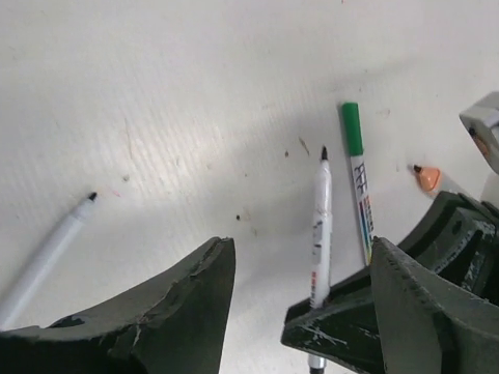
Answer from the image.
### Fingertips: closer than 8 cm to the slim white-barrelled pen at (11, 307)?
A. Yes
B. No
B

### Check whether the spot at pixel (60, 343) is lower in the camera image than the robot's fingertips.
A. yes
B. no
A

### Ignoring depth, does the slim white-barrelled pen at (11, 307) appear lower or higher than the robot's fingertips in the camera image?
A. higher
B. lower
B

